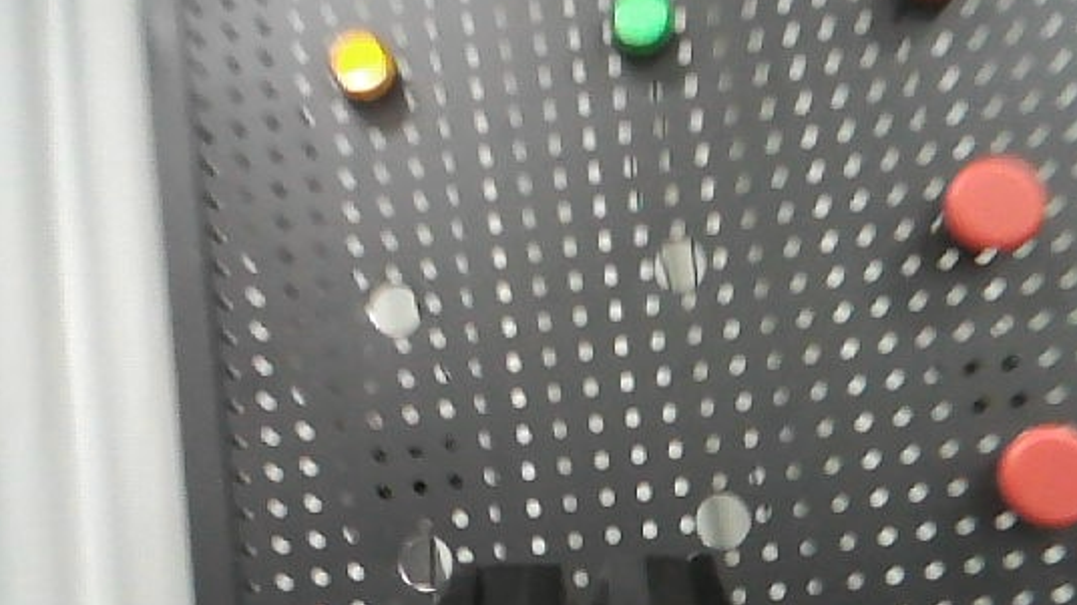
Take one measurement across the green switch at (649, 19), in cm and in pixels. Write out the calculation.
Actual span ≈ 2.6 cm
Edges: (613, 19), (674, 19)
Span in the image = 674 - 613 = 61 px
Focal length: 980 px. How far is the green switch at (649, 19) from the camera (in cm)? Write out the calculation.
Depth = focal length × actual span / span in the image = 980 × 2.6 / 61 = 41.8 cm
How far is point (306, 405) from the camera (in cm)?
43.6
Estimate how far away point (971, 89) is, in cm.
40.1
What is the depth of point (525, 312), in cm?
42.4
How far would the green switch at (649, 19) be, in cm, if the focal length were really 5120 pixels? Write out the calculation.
Depth = focal length × actual span / span in the image = 5120 × 2.6 / 61 = 218.2 cm
